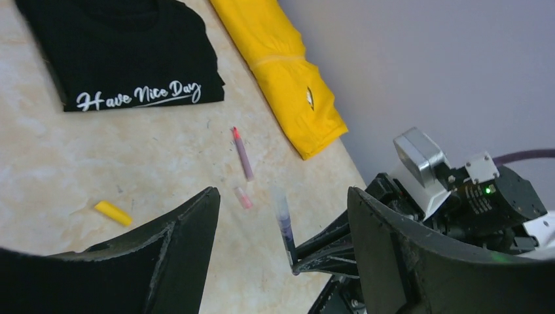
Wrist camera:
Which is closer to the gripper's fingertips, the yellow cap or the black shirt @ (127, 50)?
The yellow cap.
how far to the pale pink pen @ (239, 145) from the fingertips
0.375 meters.
